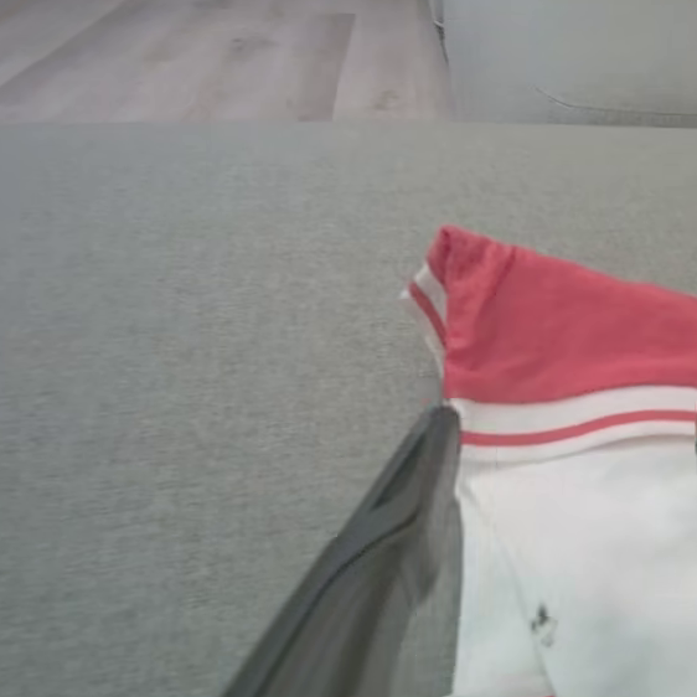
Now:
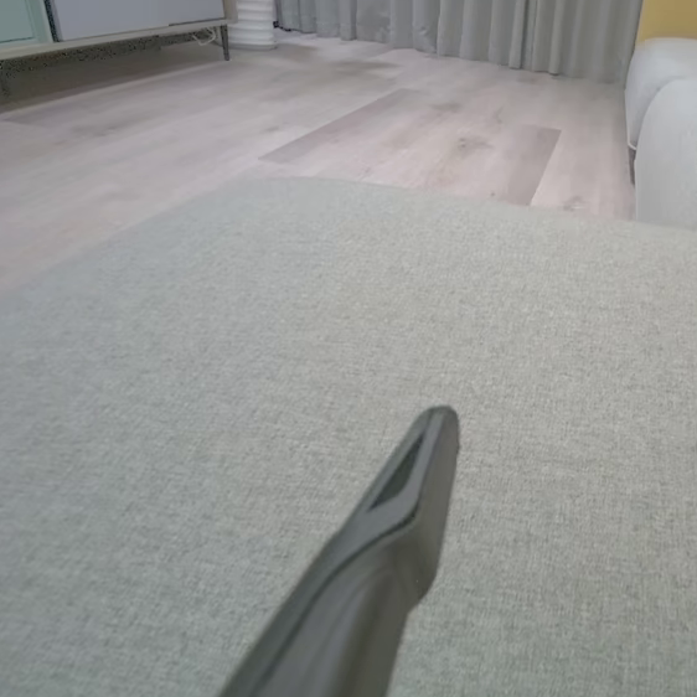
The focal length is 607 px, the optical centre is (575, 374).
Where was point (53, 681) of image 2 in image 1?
out of view
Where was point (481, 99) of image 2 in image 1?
out of view
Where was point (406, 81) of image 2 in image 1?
out of view
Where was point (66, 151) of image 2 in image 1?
out of view
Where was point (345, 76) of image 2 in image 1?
out of view
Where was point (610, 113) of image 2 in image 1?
out of view
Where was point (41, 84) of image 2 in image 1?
out of view
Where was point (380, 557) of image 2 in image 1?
on the gripper
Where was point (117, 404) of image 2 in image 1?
out of view
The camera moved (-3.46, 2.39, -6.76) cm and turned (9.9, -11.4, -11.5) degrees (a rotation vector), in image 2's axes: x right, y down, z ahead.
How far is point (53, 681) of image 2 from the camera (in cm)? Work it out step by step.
Match in image 1: out of view, so can't triangulate
Estimated depth ~ 15.8 cm
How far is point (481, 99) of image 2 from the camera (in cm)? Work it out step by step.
Match in image 1: out of view, so can't triangulate
Estimated depth ~ 260.5 cm
